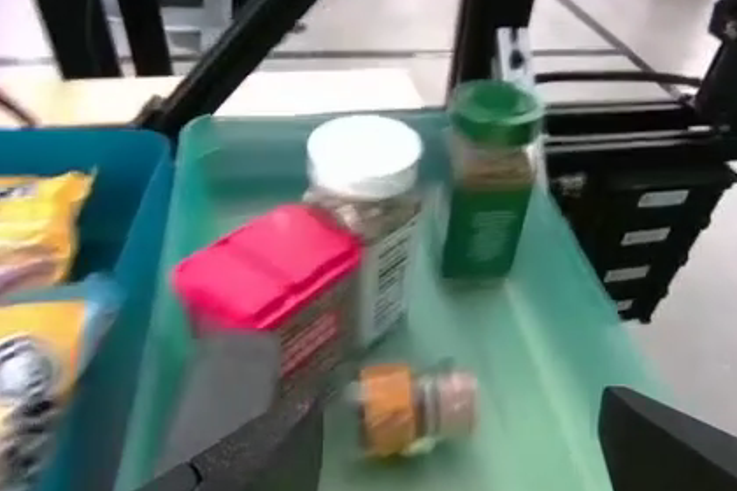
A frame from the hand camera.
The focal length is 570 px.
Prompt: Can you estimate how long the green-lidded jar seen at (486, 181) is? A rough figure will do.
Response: 105 mm.

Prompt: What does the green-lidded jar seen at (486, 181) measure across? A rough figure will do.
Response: 42 mm.

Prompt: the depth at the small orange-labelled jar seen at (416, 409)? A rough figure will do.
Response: 236 mm.

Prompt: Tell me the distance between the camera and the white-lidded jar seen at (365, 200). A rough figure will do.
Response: 230 mm.

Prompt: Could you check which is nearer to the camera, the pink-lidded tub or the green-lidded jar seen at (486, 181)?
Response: The pink-lidded tub.

